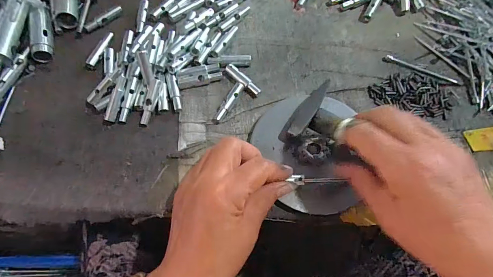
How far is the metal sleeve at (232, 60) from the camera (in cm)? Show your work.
Endpoints: (207, 60), (251, 60)
Actual span ≈ 5.2 cm
Span in pixels = 251 - 207 = 44 px
Focal length ≈ 300 px
Depth = focal length × actual span / span in pixels = 300 × 5.2 / 44 = 35.5 cm
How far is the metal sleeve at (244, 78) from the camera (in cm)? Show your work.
Endpoints: (226, 65), (258, 93)
Actual span ≈ 4.9 cm
Span in pixels = √((258 - 226)² + (93 - 65)²) = 43 px
Depth = focal length × actual span / span in pixels = 300 × 4.9 / 43 = 34.2 cm
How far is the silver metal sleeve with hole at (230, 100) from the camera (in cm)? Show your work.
Endpoints: (241, 83), (214, 122)
Actual span ≈ 5.3 cm
Span in pixels = √((241 - 214)² + (122 - 83)²) = 47 px
Depth = focal length × actual span / span in pixels = 300 × 5.3 / 47 = 33.8 cm
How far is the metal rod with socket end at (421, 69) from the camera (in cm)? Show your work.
Endpoints: (383, 57), (460, 83)
Actual span ≈ 9.5 cm
Span in pixels = √((460 - 383)² + (83 - 57)²) = 81 px
Depth = focal length × actual span / span in pixels = 300 × 9.5 / 81 = 35.2 cm
